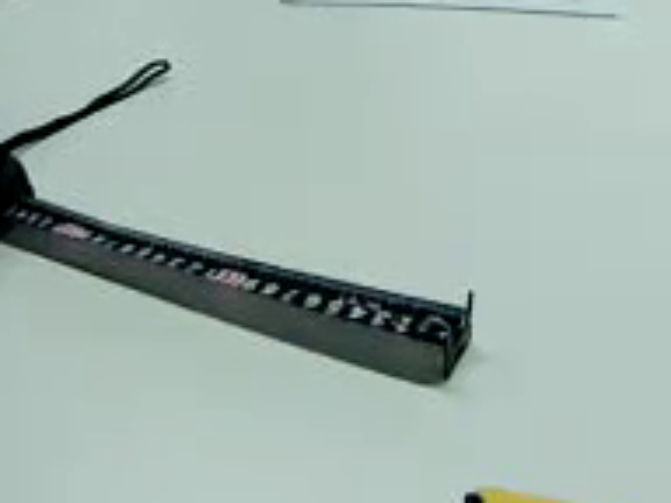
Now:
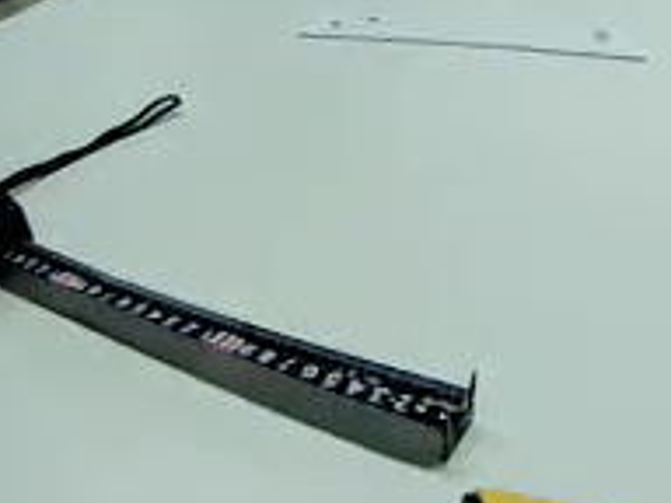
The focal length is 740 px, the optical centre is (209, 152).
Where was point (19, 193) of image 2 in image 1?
[18, 154]
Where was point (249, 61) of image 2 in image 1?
[235, 28]
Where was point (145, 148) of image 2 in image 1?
[137, 110]
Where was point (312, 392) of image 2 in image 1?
[316, 320]
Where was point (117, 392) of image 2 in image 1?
[124, 333]
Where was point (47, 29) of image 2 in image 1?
[29, 7]
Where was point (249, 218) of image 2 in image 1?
[244, 169]
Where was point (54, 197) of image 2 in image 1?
[50, 158]
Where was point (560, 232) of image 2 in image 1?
[545, 172]
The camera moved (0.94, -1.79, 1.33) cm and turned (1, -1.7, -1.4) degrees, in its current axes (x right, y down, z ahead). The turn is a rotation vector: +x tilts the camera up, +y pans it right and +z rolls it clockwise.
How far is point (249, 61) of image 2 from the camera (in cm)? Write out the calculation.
In image 1: (235, 28)
Lens distortion: small
Corrected for the turn = (235, 28) rotated by (-1, 1.7, 1.4) degrees = (260, 42)
Shift in y = 42 - 61 = -19 px
Pixels from centre = 42 - 152 = -110 px
Depth = (focal length * move down - pixels from centre * move ahead) / shift = (740 * (-1.79) - (-110) * 1.33) / (-19) = (-1324.6 - (-146.3)) / (-19) = -1178.3 / (-19) = 62.0 cm
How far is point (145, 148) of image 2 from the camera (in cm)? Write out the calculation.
In image 1: (137, 110)
Lens distortion: small
Corrected for the turn = (137, 110) rotated by (-1, 1.7, 1.4) degrees = (160, 122)
Shift in y = 122 - 148 = -26 px
Pixels from centre = 122 - 152 = -30 px
Depth = (focal length * move down - pixels from centre * move ahead) / shift = (740 * (-1.79) - (-30) * 1.33) / (-26) = (-1324.6 - (-39.9)) / (-26) = -1284.7 / (-26) = 49.4 cm
